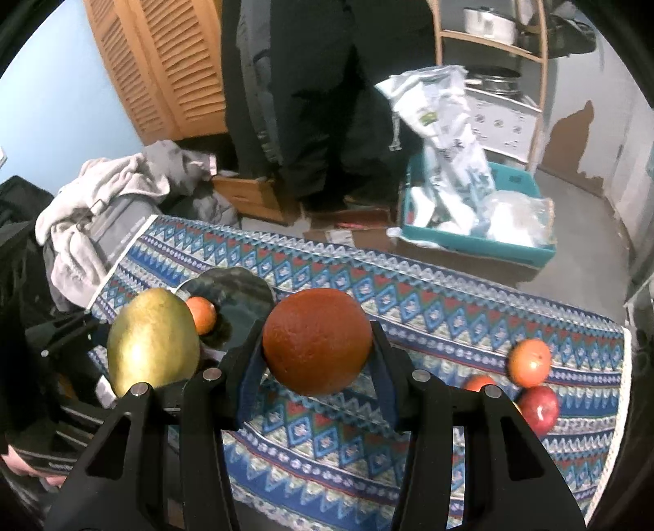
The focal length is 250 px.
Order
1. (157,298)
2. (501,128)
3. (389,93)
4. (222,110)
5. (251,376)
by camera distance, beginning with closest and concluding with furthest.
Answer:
(251,376)
(157,298)
(389,93)
(501,128)
(222,110)

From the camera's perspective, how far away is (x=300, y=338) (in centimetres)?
9.0

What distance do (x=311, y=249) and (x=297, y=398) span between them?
234 millimetres

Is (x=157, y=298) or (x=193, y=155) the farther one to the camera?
(x=193, y=155)

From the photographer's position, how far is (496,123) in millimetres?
435

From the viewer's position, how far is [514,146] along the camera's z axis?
449 millimetres

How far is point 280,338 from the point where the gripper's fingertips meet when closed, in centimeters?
3.9

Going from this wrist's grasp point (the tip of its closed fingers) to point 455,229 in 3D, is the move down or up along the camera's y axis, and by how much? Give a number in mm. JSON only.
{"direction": "up", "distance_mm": 107}

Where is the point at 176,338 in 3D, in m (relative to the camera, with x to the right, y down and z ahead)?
(-0.079, 0.042, 0.122)

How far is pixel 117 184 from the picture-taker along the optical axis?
1.587 ft

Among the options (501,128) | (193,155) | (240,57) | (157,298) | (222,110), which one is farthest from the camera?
(193,155)

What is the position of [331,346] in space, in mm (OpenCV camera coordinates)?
(5, 29, 86)

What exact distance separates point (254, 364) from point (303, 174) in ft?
1.730

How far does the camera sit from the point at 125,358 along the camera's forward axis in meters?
0.102

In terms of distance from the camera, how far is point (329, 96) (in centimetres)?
41.7

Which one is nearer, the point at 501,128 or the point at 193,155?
the point at 501,128

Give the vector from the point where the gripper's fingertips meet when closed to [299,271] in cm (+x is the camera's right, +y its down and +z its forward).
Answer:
(-2.9, -2.5, 27.5)

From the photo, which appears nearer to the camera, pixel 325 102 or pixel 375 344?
pixel 375 344

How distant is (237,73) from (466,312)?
2.172 ft

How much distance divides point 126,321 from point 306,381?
0.354 ft

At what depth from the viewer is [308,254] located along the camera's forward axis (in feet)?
1.352

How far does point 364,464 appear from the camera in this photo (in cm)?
22.2

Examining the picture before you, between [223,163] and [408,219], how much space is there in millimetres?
825

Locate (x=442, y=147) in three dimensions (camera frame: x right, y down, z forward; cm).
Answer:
(23.1, -21.5, 38.6)

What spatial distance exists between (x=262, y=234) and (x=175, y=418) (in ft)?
1.349

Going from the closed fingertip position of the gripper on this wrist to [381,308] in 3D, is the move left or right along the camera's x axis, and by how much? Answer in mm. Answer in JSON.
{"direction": "right", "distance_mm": 87}

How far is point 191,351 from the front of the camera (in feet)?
0.429
